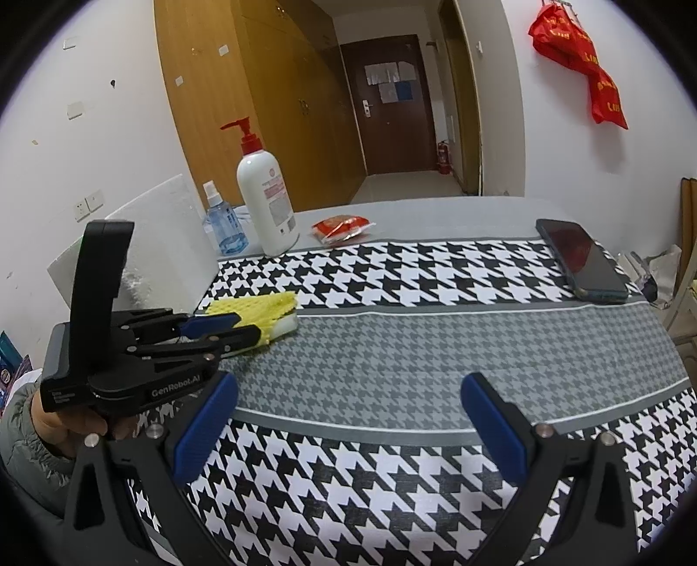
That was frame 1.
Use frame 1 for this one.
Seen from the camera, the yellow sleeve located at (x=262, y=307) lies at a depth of 233 mm.
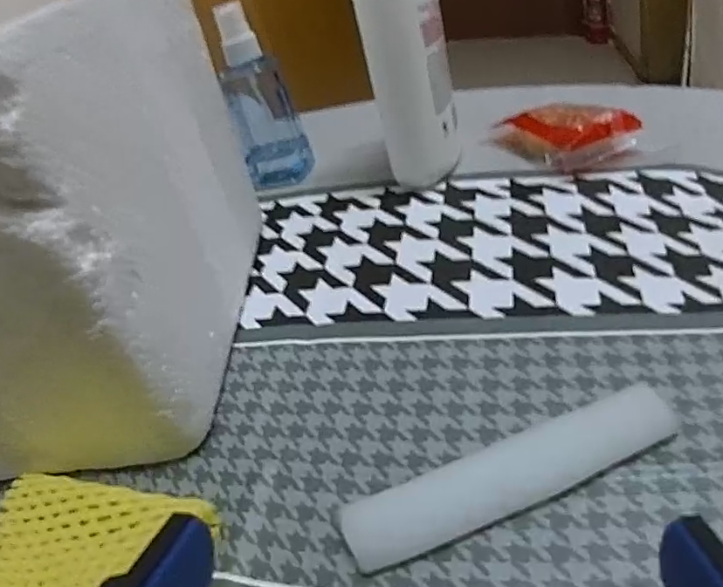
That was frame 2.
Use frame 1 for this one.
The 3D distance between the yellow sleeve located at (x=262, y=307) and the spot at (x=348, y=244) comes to 156 mm.
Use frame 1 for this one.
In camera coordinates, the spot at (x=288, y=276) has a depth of 312 mm.
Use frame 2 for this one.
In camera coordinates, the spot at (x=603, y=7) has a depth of 2839 mm.
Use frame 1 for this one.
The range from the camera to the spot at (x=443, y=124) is 2845 mm.
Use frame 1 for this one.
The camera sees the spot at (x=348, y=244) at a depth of 343 mm.
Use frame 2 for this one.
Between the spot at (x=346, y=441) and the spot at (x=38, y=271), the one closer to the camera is the spot at (x=38, y=271).
